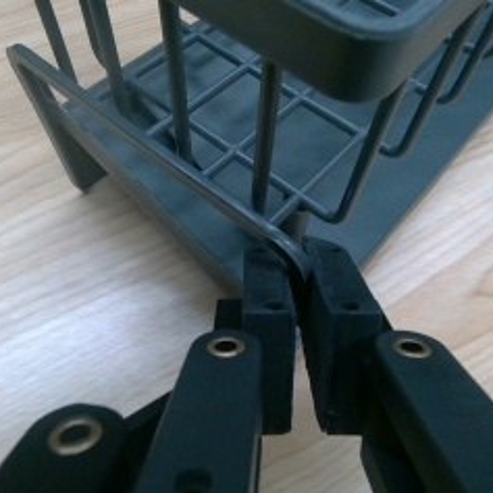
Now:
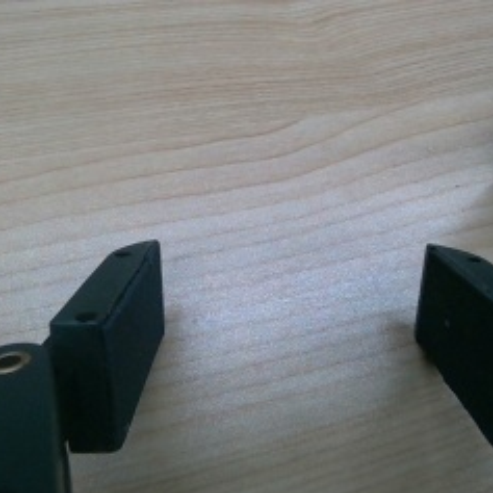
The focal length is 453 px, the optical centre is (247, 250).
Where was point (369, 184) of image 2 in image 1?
[9, 207]
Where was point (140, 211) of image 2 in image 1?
out of view
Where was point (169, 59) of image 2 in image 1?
out of view
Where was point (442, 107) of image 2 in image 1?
hidden
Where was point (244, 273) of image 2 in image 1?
out of view
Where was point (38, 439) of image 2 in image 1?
on the gripper
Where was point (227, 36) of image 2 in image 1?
out of view
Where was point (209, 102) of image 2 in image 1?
out of view
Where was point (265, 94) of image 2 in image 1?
out of view
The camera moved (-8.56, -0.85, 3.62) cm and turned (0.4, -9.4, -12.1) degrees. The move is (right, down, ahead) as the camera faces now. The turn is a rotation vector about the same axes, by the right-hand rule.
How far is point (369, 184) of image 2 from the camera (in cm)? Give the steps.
Match in image 1: (9, 207)
Lens distortion: small
Corrected for the turn = (9, 207) rotated by (-0.4, 9.4, 12.1) degrees = (109, 175)
Parallax in x = 109 - 369 = -260 px
Pixels from centre = 109 - 247 = -138 px
Depth = (focal length · move right - pixels from centre · move ahead) / parallax = (453 · (-8.56) - (-138) · 3.62) / (-260) = (-3877.68 - (-499.56)) / (-260) = -3378.12 / (-260) = 13.0 cm
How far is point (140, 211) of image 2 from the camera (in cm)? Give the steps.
Match in image 1: out of view, so can't triangulate
Estimated depth ≈ 12.4 cm
